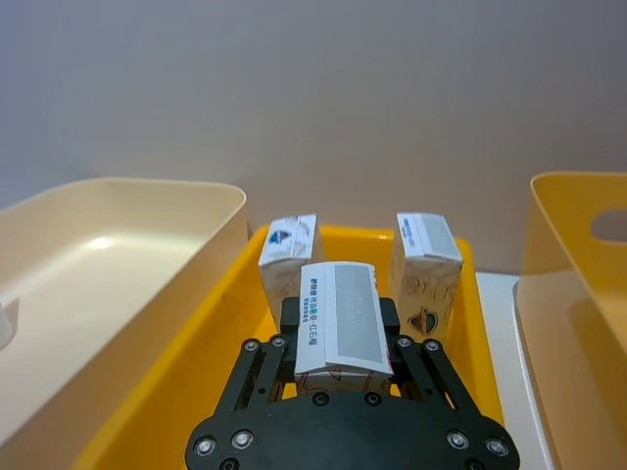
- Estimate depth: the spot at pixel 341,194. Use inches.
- 15.7 inches
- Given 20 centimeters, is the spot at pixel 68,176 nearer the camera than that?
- no
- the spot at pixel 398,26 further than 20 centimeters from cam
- yes
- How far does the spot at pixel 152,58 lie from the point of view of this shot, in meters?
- 0.379 meters
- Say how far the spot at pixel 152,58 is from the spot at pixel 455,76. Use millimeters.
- 288 millimeters
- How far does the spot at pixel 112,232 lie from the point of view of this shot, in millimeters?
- 480 millimeters
